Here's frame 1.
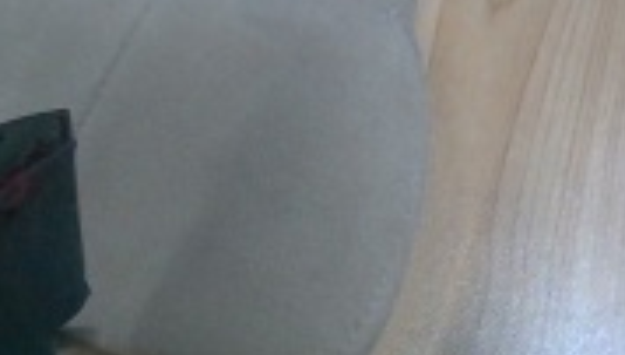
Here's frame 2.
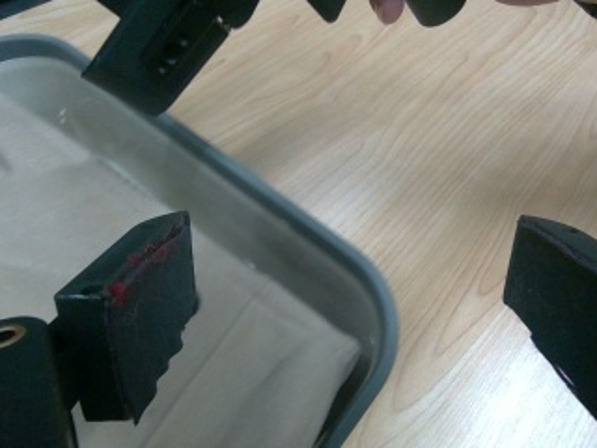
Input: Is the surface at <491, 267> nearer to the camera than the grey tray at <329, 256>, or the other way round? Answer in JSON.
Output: {"value": "grey tray at <329, 256>"}
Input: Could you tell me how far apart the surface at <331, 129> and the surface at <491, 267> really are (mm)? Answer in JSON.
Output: {"value_mm": 156}
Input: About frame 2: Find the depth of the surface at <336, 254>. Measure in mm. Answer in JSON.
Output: {"value_mm": 166}
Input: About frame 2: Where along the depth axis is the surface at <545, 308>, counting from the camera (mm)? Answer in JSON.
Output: {"value_mm": 84}
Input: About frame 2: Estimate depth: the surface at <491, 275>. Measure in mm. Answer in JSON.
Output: {"value_mm": 252}
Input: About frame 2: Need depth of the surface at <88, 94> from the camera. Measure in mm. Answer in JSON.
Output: {"value_mm": 235}
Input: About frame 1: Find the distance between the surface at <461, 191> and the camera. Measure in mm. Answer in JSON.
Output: {"value_mm": 152}
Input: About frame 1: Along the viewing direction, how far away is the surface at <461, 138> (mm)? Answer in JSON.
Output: {"value_mm": 158}
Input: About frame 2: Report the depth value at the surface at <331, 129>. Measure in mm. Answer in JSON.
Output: {"value_mm": 319}
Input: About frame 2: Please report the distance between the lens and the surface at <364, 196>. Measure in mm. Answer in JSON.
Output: {"value_mm": 284}
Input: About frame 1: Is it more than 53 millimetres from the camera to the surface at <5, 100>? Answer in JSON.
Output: {"value": true}
